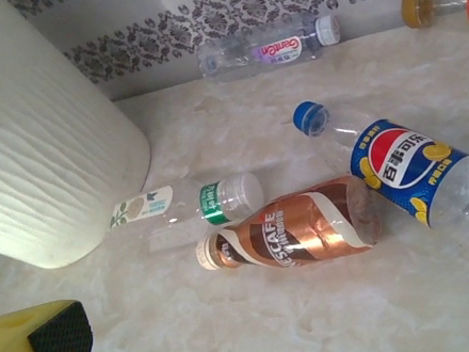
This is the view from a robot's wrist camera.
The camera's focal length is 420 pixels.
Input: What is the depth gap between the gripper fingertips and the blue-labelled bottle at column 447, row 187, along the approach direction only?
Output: Close to 17.1 cm.
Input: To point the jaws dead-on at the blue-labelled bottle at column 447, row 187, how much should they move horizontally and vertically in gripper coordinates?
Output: You'd move 10.2 cm to the right and 6.1 cm down.
